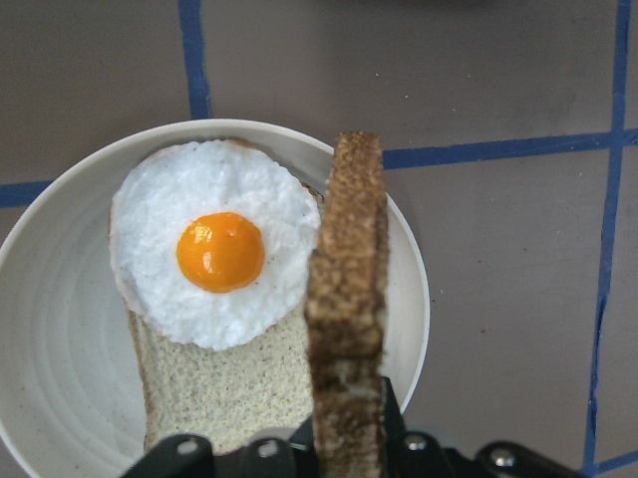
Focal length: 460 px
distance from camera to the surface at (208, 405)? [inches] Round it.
9 inches
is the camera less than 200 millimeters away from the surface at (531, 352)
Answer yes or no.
No
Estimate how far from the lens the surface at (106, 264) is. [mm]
204 millimeters
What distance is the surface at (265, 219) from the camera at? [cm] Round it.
20 centimeters
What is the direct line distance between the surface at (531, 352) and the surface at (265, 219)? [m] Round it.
0.20 meters
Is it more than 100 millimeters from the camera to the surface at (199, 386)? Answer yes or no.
Yes
